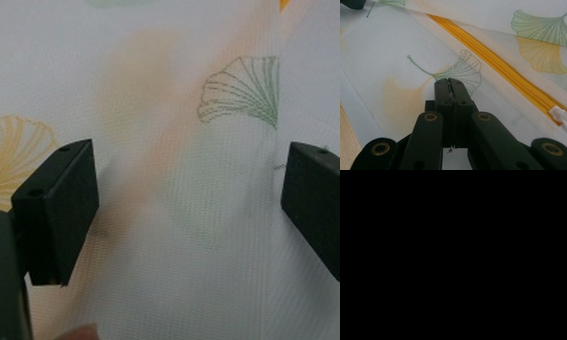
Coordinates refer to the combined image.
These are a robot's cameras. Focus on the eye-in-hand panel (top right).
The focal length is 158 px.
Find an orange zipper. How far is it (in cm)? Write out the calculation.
Pixel: (494, 65)
Endpoints: (445, 18), (551, 107)
Apparent size = sqrt((551 - 445)**2 + (107 - 18)**2) = 138 px
Real size ~ 10.5 cm
Depth = focal length * real size / apparent size = 158 * 10.5 / 138 = 12.0 cm
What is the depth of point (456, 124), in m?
0.075
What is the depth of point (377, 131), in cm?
11.4
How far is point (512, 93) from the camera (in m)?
0.104
